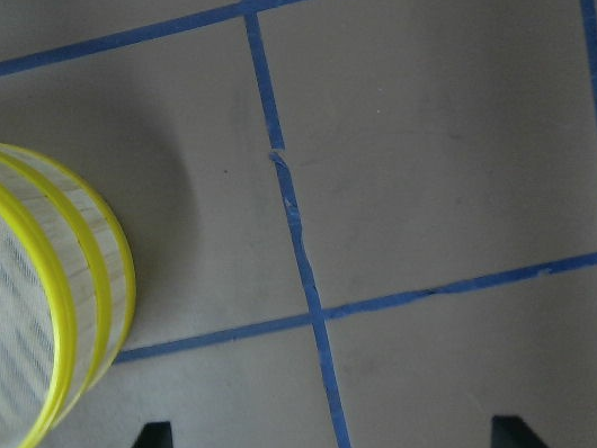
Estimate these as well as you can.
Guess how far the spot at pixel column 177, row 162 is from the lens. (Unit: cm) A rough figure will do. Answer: 40
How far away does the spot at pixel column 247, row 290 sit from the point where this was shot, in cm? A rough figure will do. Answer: 41
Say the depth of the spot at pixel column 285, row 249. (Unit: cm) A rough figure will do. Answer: 40
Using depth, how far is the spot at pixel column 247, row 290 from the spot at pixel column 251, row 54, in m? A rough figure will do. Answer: 0.18
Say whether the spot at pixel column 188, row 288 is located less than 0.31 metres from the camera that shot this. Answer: No
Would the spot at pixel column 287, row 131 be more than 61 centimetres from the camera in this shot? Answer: No
